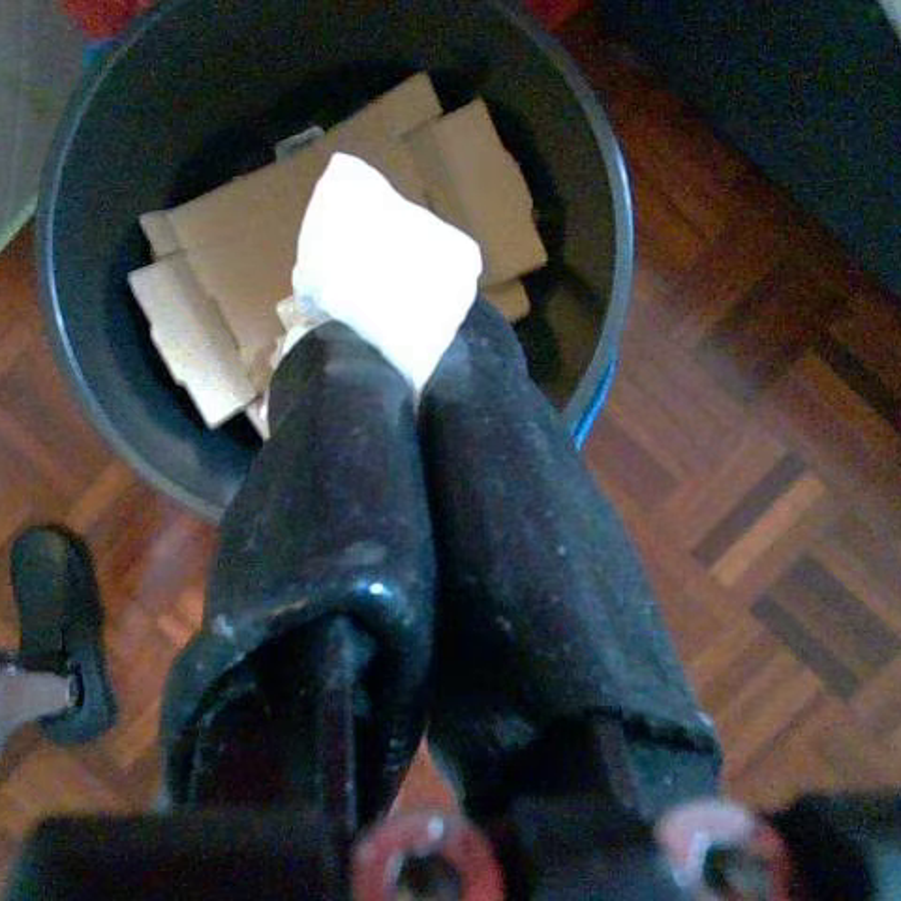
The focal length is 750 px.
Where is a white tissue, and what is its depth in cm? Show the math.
Location: (389, 271)
Endpoints: (298, 247), (472, 301)
Span in pixels = √((472 − 298)² + (301 − 247)²) = 182 px
Actual span ≈ 2.0 cm
Depth = focal length × actual span / span in pixels = 750 × 2.0 / 182 = 8.2 cm
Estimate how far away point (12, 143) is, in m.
0.587
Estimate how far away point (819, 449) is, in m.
0.649
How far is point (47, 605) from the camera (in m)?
0.661
